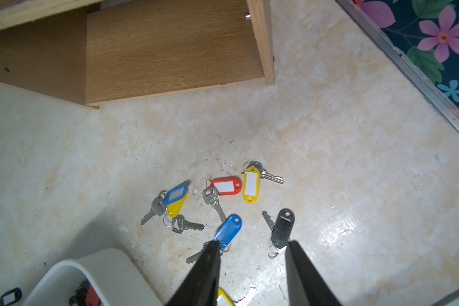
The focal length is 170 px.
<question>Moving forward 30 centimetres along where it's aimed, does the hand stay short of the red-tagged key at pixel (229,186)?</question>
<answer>No</answer>
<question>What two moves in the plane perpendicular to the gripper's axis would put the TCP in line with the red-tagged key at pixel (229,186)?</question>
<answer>3 centimetres left, 7 centimetres down</answer>
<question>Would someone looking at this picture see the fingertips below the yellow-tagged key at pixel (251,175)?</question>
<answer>Yes</answer>
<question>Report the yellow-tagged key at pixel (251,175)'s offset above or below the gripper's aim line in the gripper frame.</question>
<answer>5 centimetres down</answer>
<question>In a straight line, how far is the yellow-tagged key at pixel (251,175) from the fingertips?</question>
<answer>15 centimetres</answer>
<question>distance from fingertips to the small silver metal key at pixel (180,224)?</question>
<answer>21 centimetres</answer>
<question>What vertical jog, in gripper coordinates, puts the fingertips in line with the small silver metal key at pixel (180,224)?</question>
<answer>12 centimetres down</answer>
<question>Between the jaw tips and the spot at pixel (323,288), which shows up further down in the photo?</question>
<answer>The spot at pixel (323,288)</answer>
